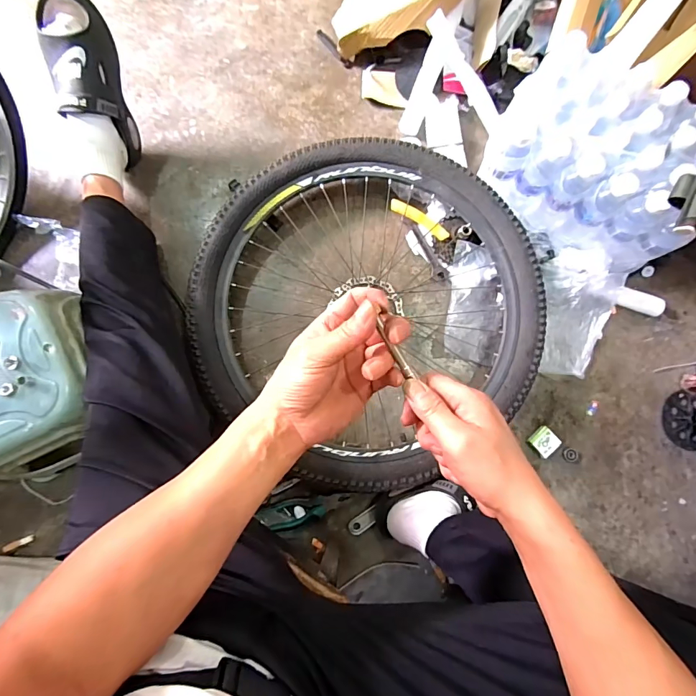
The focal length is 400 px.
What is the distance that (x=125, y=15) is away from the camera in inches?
35.22

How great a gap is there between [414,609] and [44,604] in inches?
12.72

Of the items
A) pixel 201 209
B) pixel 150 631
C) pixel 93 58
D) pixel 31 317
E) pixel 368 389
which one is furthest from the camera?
pixel 201 209

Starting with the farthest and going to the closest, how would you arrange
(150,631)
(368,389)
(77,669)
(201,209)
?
(201,209) → (368,389) → (150,631) → (77,669)

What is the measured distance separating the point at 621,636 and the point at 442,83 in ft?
3.16

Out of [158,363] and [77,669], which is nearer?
[77,669]

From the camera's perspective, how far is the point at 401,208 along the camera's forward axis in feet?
2.57

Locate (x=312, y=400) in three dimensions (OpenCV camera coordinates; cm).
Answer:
(-2.8, 4.2, 31.9)

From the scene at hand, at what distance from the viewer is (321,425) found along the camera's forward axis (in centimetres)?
34.1

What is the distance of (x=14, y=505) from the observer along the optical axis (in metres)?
0.74

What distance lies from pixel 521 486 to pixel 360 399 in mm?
148

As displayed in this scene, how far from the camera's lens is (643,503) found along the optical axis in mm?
788

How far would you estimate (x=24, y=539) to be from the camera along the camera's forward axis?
0.72 meters

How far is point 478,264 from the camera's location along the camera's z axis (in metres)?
0.80

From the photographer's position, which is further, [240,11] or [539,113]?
[240,11]

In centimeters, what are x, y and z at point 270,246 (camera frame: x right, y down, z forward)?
(-15.9, -20.7, 83.1)

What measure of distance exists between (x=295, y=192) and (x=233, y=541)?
2.124ft

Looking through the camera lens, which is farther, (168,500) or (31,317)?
(31,317)

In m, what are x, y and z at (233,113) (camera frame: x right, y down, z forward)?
(-0.244, -0.499, 0.874)

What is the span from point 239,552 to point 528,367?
0.57 meters

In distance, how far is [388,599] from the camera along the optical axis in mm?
731

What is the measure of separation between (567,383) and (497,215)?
0.37 m

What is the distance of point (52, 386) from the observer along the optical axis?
55.6cm
